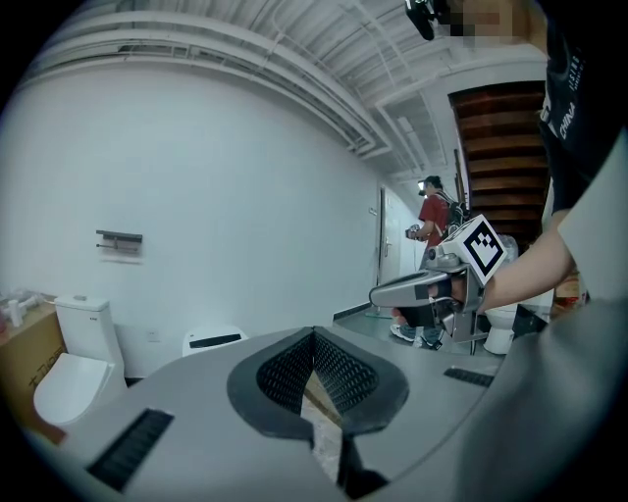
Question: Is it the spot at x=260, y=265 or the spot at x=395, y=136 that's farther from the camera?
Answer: the spot at x=395, y=136

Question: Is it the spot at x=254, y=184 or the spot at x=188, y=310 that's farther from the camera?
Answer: the spot at x=254, y=184

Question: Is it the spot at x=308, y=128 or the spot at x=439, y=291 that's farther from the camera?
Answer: the spot at x=308, y=128

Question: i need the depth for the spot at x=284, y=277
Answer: 48.1 inches

